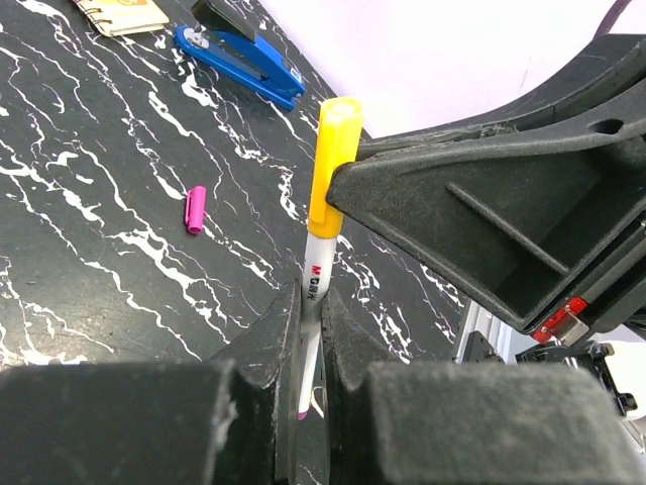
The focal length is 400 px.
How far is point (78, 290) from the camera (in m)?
0.25
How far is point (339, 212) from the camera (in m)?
0.12
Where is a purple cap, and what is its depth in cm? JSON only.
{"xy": [195, 208], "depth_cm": 32.8}
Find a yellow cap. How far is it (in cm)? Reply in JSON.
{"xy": [336, 162], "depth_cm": 11.5}
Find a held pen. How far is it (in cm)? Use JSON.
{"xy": [312, 289], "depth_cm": 13.7}
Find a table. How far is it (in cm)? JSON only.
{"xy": [101, 253], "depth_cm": 27.4}
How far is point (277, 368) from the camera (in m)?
0.07
